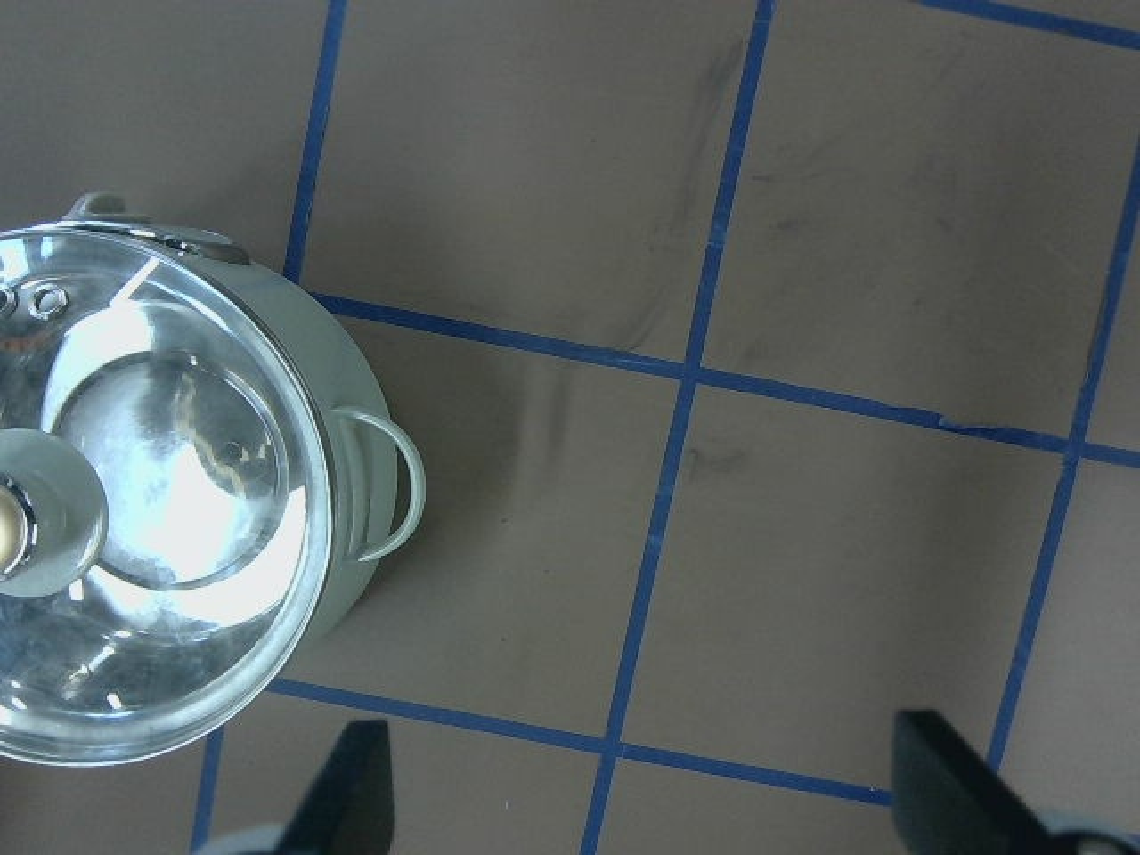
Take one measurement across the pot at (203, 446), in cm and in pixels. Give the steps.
Real span ≈ 23.4 cm
Opposite edges: (212, 234), (212, 727)
Span in pixels = 727 - 234 = 493 px
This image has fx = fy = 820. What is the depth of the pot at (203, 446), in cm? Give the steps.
Distance from the camera = focal length · real span / span in pixels = 820 · 23.4 / 493 = 38.9 cm
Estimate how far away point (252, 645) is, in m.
0.385
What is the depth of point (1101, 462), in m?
0.498
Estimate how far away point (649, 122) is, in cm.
48.0
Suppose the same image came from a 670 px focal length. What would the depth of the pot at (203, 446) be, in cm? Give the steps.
Distance from the camera = focal length · real span / span in pixels = 670 · 23.4 / 493 = 31.8 cm
